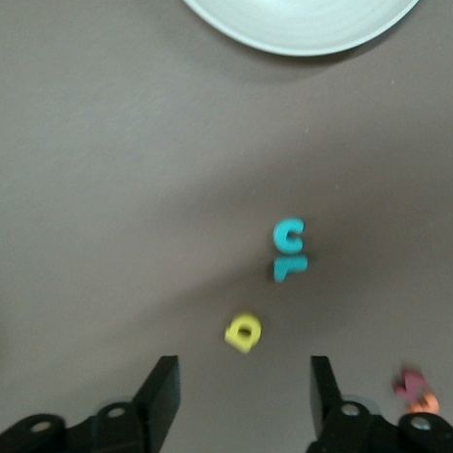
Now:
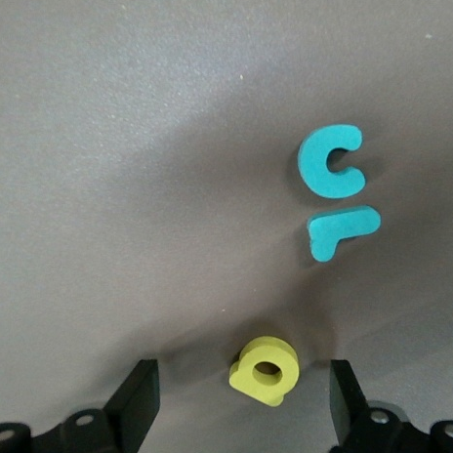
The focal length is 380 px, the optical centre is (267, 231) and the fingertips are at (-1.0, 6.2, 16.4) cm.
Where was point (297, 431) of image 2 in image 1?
[258, 369]
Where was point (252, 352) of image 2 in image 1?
[237, 321]
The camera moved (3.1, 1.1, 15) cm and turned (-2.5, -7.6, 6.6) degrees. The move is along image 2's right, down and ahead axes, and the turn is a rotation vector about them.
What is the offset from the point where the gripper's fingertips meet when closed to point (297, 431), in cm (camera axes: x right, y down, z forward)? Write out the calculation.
Same point in image 1: (258, 369)
Lens distortion: small
With the camera's turn undone = (258, 369) rotated by (2.5, 7.6, -6.6) degrees = (323, 349)
Parallax in y = 349 - 431 = -82 px
Pixels from centre = 349 - 231 = 118 px
Depth = (focal length * move down - pixels from centre * move ahead) / parallax = (380 * 1.1 - 118 * 15) / (-82) = (418 - 1770) / (-82) = -1352 / (-82) = 16.5 cm
Right of the camera = (x - centre x) * depth / focal length = (297 - 267) * 16.5 / 380 = 1.3 cm
Down from the camera = (y - centre y) * depth / focal length = (431 - 231) * 16.5 / 380 = 8.7 cm
Offset = (right, down, depth) - fingertips = (1.3, 8.7, 16.5) - (-1.0, 6.2, 16.4) = (2.3, 2.5, 0.1) cm
Between the fingers? no
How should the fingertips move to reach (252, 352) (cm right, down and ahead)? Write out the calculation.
Same point in image 1: (237, 321)
Lens distortion: small
With the camera's turn undone = (237, 321) rotated by (2.5, 7.6, -6.6) degrees = (297, 304)
Parallax in y = 304 - 352 = -48 px
Pixels from centre = 304 - 231 = 73 px
Depth = (focal length * move down - pixels from centre * move ahead) / parallax = (380 * 1.1 - 73 * 15) / (-48) = (418 - 1095) / (-48) = -677 / (-48) = 14.1 cm
Right of the camera = (x - centre x) * depth / focal length = (252 - 267) * 14.1 / 380 = -0.6 cm
Down from the camera = (y - centre y) * depth / focal length = (352 - 231) * 14.1 / 380 = 4.5 cm
Offset = (right, down, depth) - fingertips = (-0.6, 4.5, 14.1) - (-1.0, 6.2, 16.4) = (0.4, -1.7, -2.3) cm
Between the fingers? no
